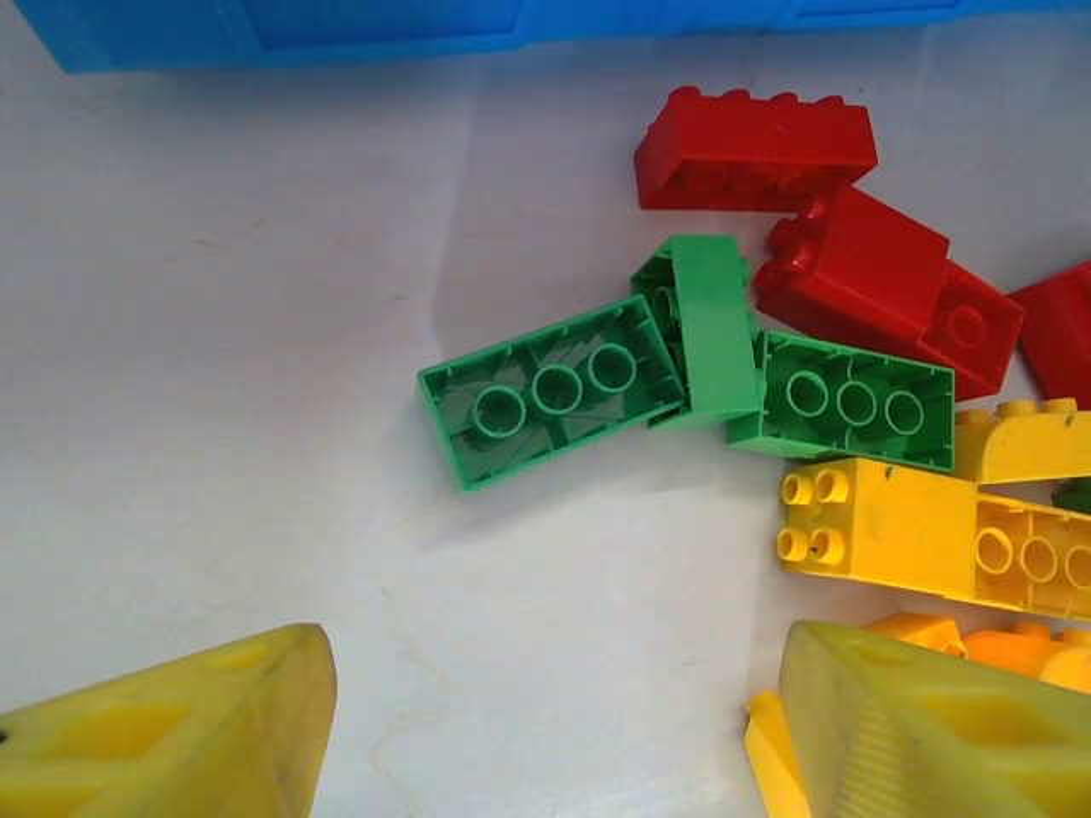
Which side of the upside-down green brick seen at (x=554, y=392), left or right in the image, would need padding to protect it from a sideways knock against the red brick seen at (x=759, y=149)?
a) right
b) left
a
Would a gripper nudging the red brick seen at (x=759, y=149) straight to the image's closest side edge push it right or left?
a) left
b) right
b
